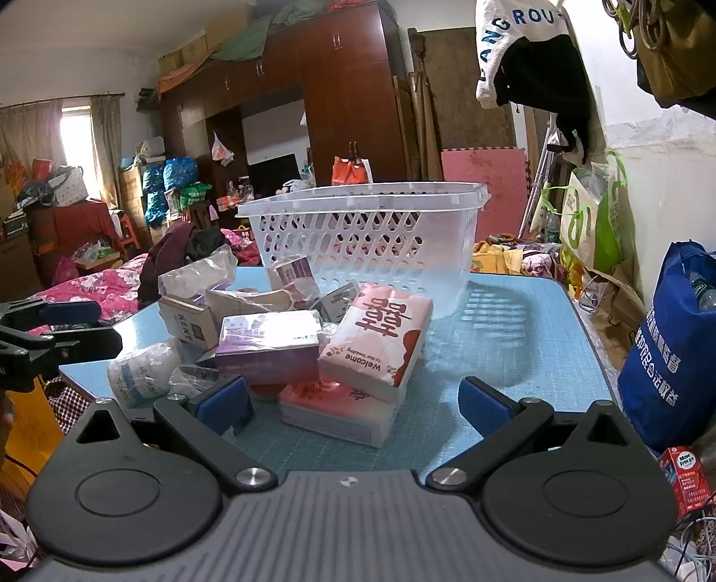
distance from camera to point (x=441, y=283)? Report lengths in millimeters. 320
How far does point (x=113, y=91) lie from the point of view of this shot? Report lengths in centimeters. 260.9
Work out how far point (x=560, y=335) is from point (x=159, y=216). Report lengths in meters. 3.648
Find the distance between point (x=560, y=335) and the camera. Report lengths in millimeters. 279
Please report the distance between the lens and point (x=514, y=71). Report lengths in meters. 0.933
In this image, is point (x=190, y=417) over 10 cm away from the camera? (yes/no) no
